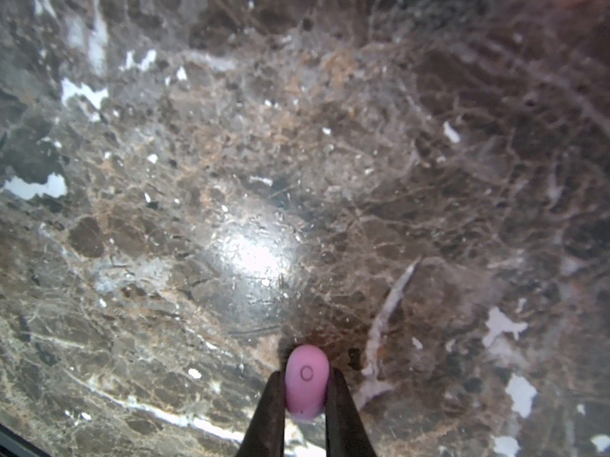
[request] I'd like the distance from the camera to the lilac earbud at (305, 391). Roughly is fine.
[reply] From the lens, the lilac earbud at (305, 391) is about 9cm away.
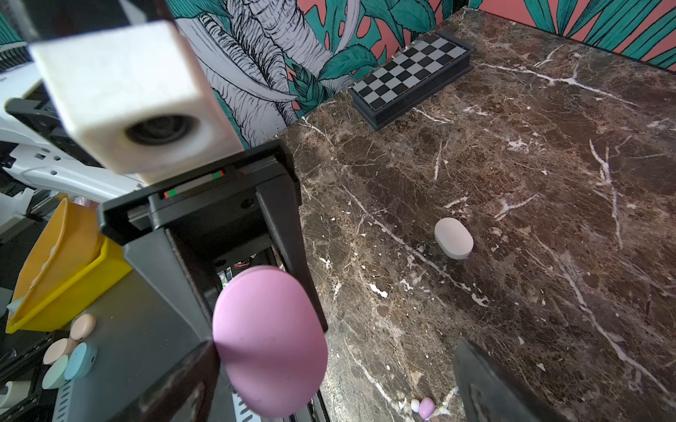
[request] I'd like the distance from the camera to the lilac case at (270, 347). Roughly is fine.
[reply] From the lens, the lilac case at (270, 347) is about 10cm away.
